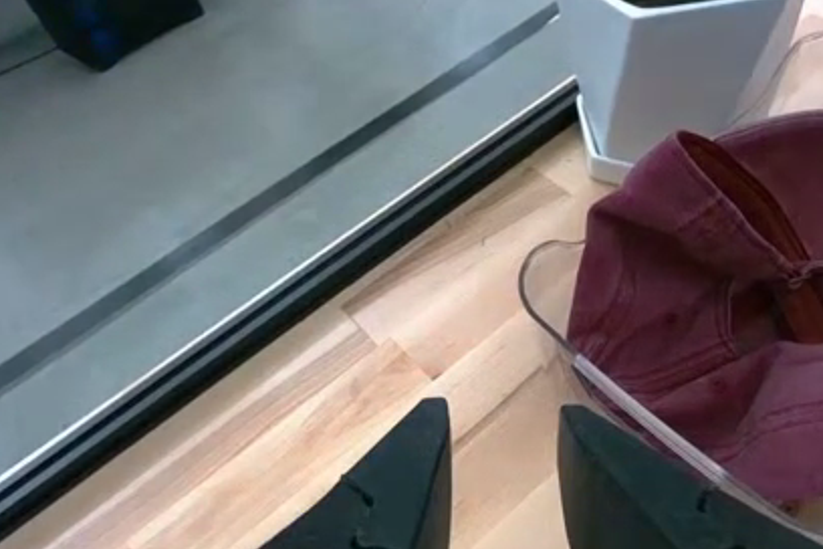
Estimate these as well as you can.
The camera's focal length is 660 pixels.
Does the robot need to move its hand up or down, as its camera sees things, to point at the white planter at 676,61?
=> up
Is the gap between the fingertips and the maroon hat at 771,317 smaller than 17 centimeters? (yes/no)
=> no
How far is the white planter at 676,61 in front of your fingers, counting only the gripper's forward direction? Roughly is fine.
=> 28 centimeters
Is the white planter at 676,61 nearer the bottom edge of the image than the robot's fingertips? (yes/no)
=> no
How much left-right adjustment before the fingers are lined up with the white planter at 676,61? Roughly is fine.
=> 11 centimeters right
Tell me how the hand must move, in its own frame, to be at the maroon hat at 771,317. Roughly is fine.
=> 14 centimeters right, 5 centimeters down, 18 centimeters forward
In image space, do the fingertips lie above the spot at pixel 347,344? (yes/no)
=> no
